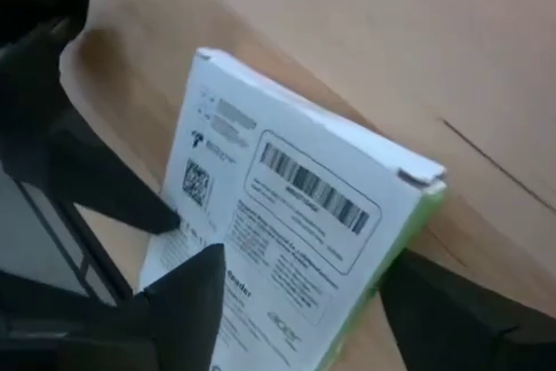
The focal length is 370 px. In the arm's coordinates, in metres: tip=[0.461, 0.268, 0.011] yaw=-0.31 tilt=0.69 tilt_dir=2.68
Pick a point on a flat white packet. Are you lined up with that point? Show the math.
Flat white packet: pixel (286, 243)
Where the gripper would land, going straight down: (311, 265)
Offset right in the picture ≈ -0.010 m
Offset up in the picture ≈ 0.004 m
Picture right, in the arm's axes = (cos(yaw), sin(yaw)) = (cos(-0.31), sin(-0.31)) = (0.952, -0.305)
Picture up, in the arm's axes = (-sin(yaw), cos(yaw)) = (0.305, 0.952)
Move = offset right × picture right + offset up × picture up = -0.010 × (0.952, -0.305) + 0.004 × (0.305, 0.952) = (-0.008, 0.007) m
Target = tip + move = (0.461, 0.268) + (-0.008, 0.007) = (0.453, 0.275) m
Distance to move = √((-0.008)² + 0.007²) = 0.011 m
Lined up (within 0.02 m)? 0.011 < 0.02, so yes
